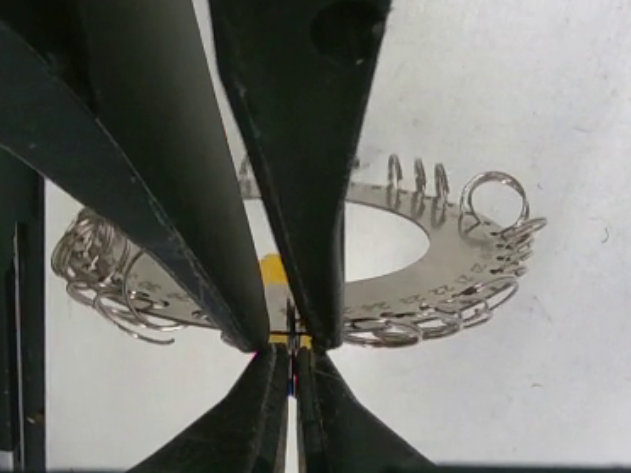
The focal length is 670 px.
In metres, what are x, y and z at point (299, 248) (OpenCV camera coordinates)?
(-0.003, 0.002, 0.105)

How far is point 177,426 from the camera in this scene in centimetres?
44.3

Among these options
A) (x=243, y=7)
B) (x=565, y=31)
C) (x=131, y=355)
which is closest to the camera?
(x=243, y=7)

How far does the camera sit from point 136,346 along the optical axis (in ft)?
1.362

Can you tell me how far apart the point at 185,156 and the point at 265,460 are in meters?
0.047

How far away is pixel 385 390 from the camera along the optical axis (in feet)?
1.404

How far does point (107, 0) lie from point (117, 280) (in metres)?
0.106

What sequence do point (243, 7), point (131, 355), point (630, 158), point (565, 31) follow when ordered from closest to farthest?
point (243, 7)
point (565, 31)
point (630, 158)
point (131, 355)

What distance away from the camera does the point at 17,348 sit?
0.419 m

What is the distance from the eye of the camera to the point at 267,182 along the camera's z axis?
0.304ft

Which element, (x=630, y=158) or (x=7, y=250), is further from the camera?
(x=7, y=250)

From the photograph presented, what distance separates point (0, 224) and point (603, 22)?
340 millimetres

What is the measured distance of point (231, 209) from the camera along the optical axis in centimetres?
12.7

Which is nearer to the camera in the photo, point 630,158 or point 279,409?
point 279,409

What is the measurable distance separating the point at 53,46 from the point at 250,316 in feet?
0.231

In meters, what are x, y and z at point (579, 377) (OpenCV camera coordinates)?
(0.168, 0.090, 0.423)

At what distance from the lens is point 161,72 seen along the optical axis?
99 mm

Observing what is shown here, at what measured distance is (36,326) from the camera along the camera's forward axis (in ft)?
1.350

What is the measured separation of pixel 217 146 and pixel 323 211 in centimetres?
3.5

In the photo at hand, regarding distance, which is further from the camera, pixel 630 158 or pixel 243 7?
pixel 630 158

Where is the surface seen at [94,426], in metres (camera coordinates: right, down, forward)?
(-0.150, 0.129, 0.443)

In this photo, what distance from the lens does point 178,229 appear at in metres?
0.100

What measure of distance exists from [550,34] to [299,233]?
279 millimetres
